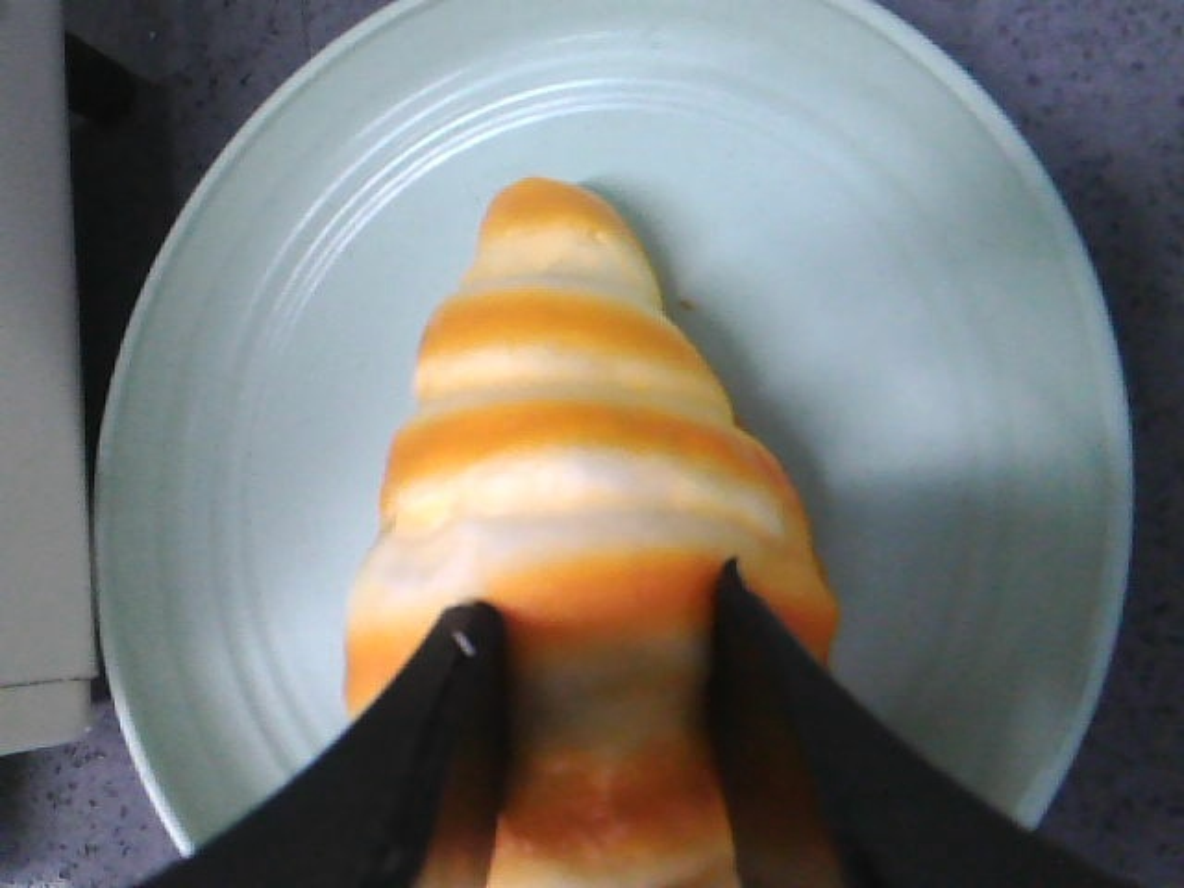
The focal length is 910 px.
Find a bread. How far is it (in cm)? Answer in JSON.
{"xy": [578, 481], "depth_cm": 11.6}
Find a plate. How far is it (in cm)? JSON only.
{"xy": [870, 254], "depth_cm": 16.5}
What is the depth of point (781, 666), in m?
0.093
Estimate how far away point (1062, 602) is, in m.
0.132
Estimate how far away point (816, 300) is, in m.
0.170
